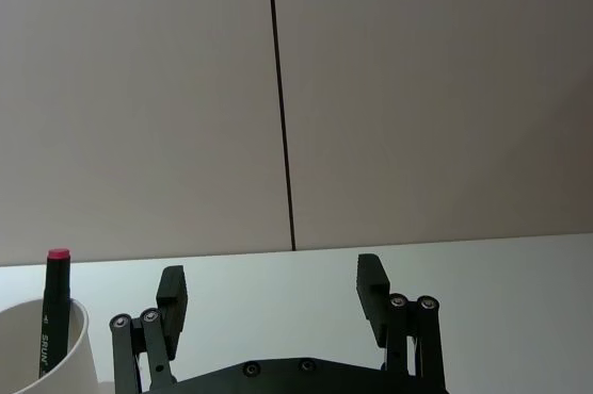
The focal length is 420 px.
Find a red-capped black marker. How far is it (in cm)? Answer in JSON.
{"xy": [52, 312], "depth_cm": 28.8}
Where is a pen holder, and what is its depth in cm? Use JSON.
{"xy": [12, 363], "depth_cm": 30.5}
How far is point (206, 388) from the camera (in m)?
0.109
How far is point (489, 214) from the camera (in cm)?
47.9
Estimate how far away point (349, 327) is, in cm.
40.5
